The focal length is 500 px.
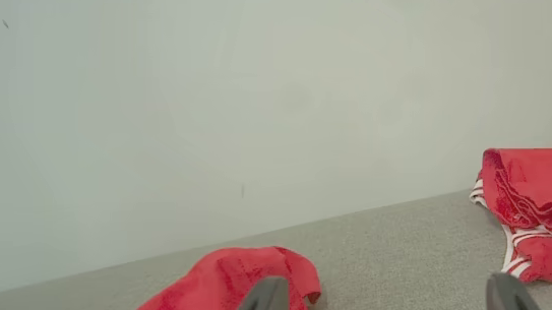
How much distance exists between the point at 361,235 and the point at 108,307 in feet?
0.67

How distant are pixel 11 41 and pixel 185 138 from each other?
0.681ft

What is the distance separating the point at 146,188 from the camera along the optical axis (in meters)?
0.70

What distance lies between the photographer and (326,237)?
438 millimetres

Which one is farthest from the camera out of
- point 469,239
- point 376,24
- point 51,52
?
point 51,52

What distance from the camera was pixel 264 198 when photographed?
68.1cm

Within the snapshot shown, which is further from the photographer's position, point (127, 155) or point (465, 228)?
point (127, 155)

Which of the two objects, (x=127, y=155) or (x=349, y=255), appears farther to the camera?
(x=127, y=155)

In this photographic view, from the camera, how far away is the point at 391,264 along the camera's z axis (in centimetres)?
34.9

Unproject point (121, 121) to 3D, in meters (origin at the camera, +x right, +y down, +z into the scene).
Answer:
(-0.178, -0.035, 0.684)

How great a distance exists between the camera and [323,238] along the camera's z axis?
43.5cm

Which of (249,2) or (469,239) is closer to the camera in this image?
(469,239)

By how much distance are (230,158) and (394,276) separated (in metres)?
0.38

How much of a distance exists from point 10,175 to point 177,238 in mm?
210

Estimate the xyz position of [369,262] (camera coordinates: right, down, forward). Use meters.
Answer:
(0.067, 0.077, 0.362)

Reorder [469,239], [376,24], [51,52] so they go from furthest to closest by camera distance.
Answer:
1. [51,52]
2. [376,24]
3. [469,239]

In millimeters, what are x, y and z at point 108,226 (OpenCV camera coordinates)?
(-216, 97, 723)

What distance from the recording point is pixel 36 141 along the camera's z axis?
707mm

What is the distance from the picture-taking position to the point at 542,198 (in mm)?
317

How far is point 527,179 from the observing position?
0.37m

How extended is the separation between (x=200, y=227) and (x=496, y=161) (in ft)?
1.38

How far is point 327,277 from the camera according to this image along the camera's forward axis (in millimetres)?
357

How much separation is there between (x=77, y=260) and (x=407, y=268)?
54.2cm
